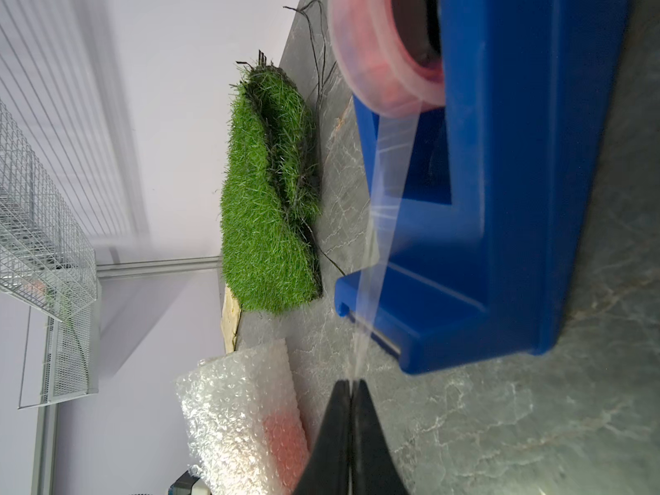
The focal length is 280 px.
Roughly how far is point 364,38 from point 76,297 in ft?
2.660

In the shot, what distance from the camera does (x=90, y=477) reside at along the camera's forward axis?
69.9cm

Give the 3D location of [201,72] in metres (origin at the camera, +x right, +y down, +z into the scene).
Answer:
(-0.161, -0.206, 0.356)

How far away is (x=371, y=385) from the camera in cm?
20.1

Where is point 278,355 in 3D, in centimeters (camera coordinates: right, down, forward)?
(-5.4, 10.9, 30.6)

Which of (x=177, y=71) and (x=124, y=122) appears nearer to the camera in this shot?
(x=177, y=71)

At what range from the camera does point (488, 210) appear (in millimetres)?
67

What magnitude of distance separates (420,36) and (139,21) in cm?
35.8

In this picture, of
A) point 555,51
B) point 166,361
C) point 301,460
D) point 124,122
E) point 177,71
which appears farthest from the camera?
point 166,361

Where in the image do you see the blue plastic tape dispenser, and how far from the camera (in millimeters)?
(505, 215), 69 millimeters

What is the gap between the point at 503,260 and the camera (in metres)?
0.073

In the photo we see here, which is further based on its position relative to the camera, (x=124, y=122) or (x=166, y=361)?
(x=166, y=361)

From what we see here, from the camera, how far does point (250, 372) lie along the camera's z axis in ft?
0.874

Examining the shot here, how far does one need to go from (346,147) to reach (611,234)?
0.540 feet

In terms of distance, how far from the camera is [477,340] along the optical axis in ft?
0.254

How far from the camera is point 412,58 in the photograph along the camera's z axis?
0.068 meters

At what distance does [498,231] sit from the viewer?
0.228ft

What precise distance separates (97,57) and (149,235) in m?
0.473

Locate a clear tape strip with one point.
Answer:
(382, 222)
